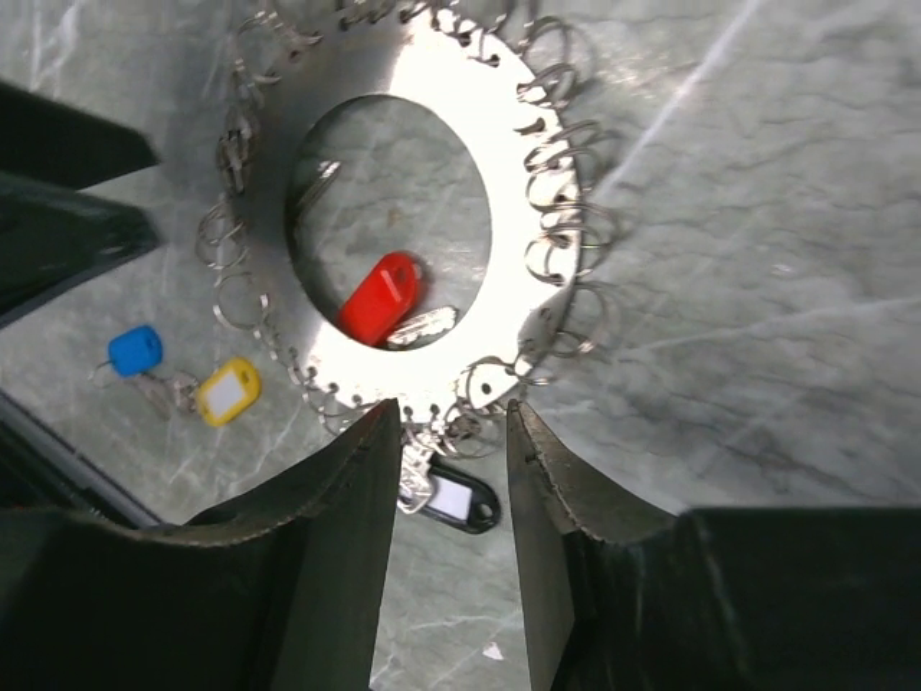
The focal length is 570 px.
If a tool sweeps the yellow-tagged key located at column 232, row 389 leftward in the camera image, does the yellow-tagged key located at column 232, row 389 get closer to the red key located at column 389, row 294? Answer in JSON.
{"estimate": "no"}

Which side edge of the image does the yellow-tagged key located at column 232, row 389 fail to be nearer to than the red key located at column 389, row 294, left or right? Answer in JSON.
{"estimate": "right"}

